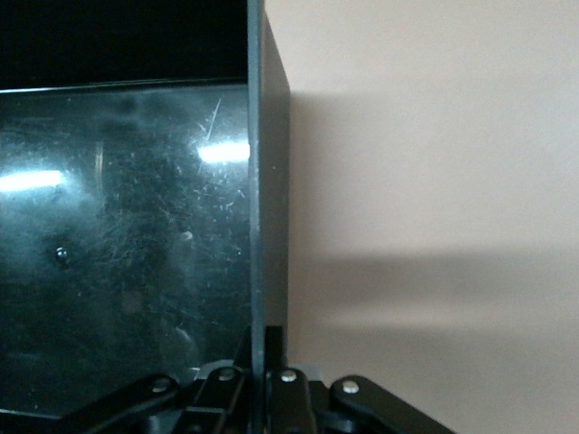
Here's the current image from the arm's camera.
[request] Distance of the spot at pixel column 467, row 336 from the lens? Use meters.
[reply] It's 0.230 meters away.
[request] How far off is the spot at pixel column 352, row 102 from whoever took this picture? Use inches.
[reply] Roughly 9.2 inches from the viewpoint.
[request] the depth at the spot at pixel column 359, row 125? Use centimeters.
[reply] That's 23.4 centimeters.
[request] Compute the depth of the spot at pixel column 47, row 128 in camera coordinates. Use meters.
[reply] Roughly 0.249 meters from the viewpoint.
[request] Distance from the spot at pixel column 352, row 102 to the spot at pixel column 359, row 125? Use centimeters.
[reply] I'd say 1.5 centimeters.
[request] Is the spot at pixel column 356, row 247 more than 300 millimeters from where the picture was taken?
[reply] nope
